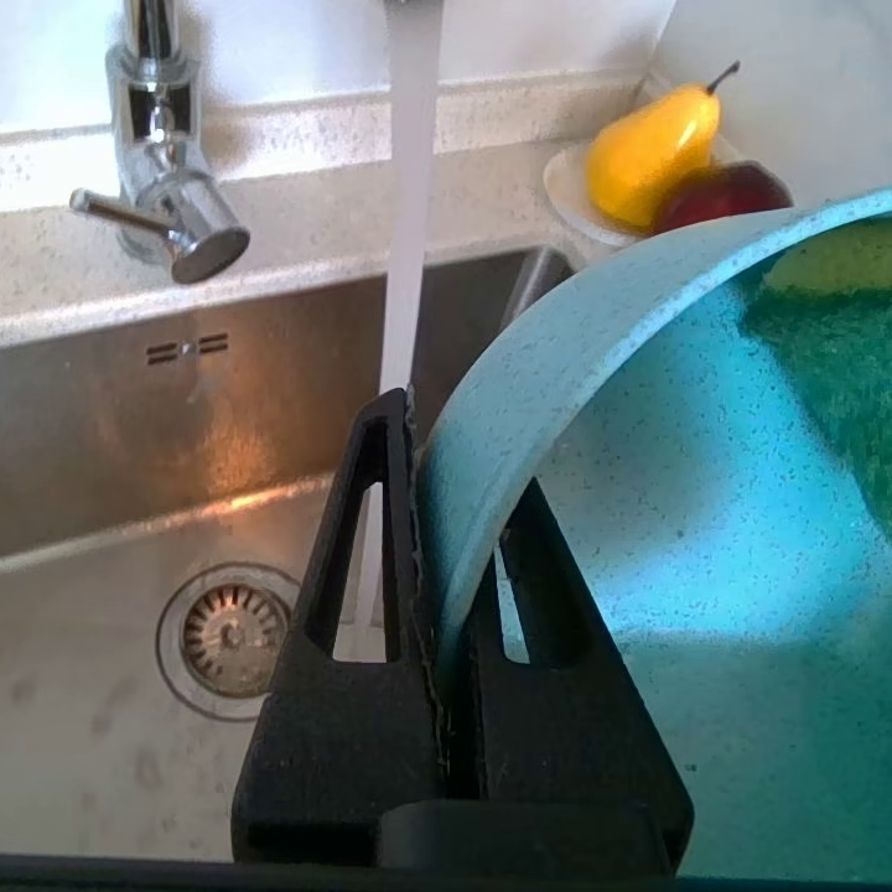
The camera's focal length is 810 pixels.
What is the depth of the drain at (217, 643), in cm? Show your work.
Physical span: about 10.6 cm
Opposite edges: (195, 709), (244, 564)
Span in pixels = sqrt((244 - 195)^2 + (709 - 564)^2) = 153 px
Distance = focal length * physical span / span in pixels = 810 * 10.6 / 153 = 56.1 cm
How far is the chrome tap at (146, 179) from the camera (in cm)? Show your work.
Physical span: about 11.9 cm
Opposite edges: (109, 53), (178, 282)
Span in pixels = sqrt((178 - 109)^2 + (282 - 53)^2) = 239 px
Distance = focal length * physical span / span in pixels = 810 * 11.9 / 239 = 40.3 cm
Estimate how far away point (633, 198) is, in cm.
51.1
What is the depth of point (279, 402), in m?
0.545
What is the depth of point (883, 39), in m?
0.455
